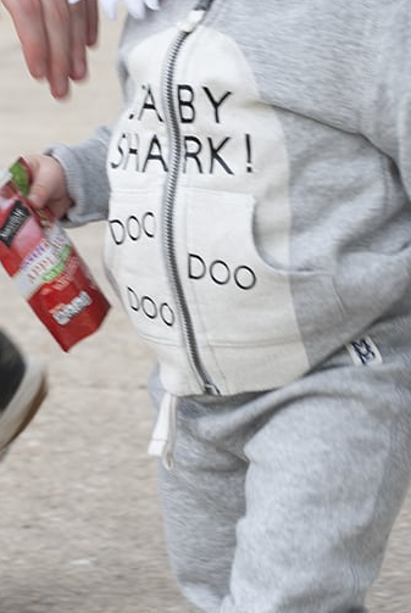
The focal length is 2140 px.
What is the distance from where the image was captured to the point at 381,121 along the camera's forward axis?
2.35 metres

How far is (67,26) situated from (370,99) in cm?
41

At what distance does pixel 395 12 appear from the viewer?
7.72ft

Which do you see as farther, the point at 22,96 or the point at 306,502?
the point at 22,96

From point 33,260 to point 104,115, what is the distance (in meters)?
4.93

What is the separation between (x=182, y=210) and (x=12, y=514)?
4.80ft

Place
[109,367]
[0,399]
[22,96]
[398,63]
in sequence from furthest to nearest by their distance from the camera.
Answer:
1. [22,96]
2. [109,367]
3. [0,399]
4. [398,63]

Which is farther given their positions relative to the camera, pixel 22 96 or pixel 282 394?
pixel 22 96

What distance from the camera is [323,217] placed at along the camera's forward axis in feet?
7.93

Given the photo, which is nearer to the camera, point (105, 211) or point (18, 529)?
point (105, 211)

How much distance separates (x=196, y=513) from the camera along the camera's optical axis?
2.61 metres

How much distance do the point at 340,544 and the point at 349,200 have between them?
1.26ft

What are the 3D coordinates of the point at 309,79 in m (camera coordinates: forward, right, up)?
(2.36, 0.11, 0.25)

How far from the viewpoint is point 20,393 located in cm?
341

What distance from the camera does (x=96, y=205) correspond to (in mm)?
2717

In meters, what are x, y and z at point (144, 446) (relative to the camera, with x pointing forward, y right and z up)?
(4.14, -0.12, -0.27)

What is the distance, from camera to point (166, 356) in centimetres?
252

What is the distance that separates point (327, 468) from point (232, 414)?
16cm

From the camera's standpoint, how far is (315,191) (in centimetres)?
240

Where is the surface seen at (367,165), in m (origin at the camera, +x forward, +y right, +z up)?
(2.40, 0.18, 0.16)

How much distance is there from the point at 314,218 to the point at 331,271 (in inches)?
2.6

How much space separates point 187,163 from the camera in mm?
2436

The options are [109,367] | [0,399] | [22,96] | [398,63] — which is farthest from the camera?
[22,96]
